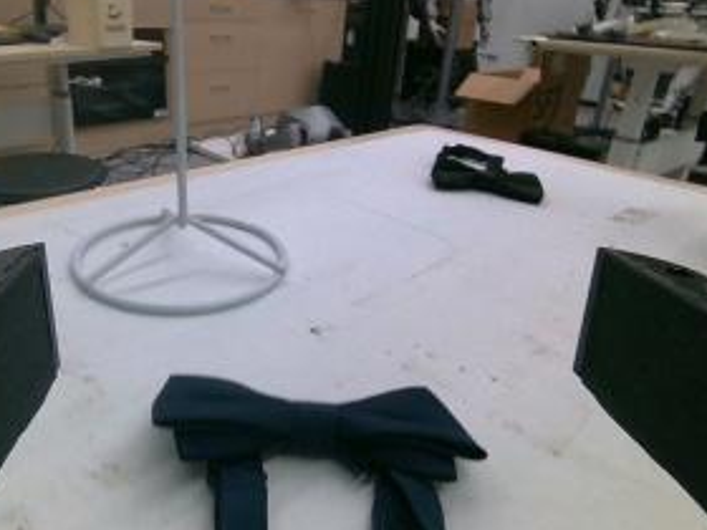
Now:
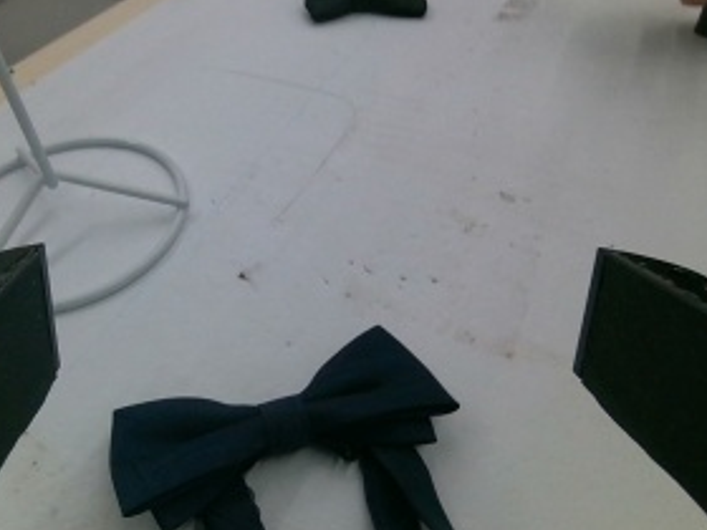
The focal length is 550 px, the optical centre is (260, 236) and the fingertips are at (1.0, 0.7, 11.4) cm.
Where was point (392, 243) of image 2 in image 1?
[460, 343]
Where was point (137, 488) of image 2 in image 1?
[171, 411]
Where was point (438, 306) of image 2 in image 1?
[491, 397]
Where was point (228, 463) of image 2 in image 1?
[254, 423]
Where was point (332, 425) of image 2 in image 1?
[357, 433]
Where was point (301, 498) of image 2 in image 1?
[311, 495]
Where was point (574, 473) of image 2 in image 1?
out of view
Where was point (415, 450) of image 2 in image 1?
[433, 486]
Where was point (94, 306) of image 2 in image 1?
[179, 318]
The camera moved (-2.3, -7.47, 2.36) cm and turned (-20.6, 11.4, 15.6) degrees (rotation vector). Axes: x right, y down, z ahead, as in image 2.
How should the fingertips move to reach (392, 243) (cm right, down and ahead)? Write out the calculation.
In image 1: (460, 343)
Lens distortion: small
Without the rotation = (460, 343) rotated by (20.6, -11.4, -15.6) degrees = (338, 103)
Disparity in y = 103 - 243 = -140 px
Pixels from centre = 103 - 236 = -133 px
Depth = (focal length * move down - pixels from centre * move ahead) / disparity = (550 * (-7.47) - (-133) * 2.36) / (-140) = (-4108.5 - (-313.88)) / (-140) = -3794.62 / (-140) = 27.1 cm
Right of the camera = (x - centre x) * depth / focal length = (392 - 260) * 27.1 / 550 = 6.5 cm
Down from the camera = (y - centre y) * depth / focal length = (243 - 236) * 27.1 / 550 = 0.3 cm
Offset = (right, down, depth) - fingertips = (6.5, 0.3, 27.1) - (1.0, 0.7, 11.4) = (5.5, -0.4, 15.7) cm
Between the fingers? no
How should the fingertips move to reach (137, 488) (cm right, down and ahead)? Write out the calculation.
In image 1: (171, 411)
Lens distortion: small
Without the rotation = (171, 411) rotated by (20.6, -11.4, -15.6) degrees = (86, 245)
Disparity in y = 245 - 488 = -243 px
Pixels from centre = 245 - 236 = 9 px
Depth = (focal length * move down - pixels from centre * move ahead) / disparity = (550 * (-7.47) - 9 * 2.36) / (-243) = (-4108.5 - 21.24) / (-243) = -4129.74 / (-243) = 17.0 cm
Right of the camera = (x - centre x) * depth / focal length = (137 - 260) * 17.0 / 550 = -3.8 cm
Down from the camera = (y - centre y) * depth / focal length = (488 - 236) * 17.0 / 550 = 7.8 cm
Offset = (right, down, depth) - fingertips = (-3.8, 7.8, 17.0) - (1.0, 0.7, 11.4) = (-4.8, 7.1, 5.6) cm
Between the fingers? no
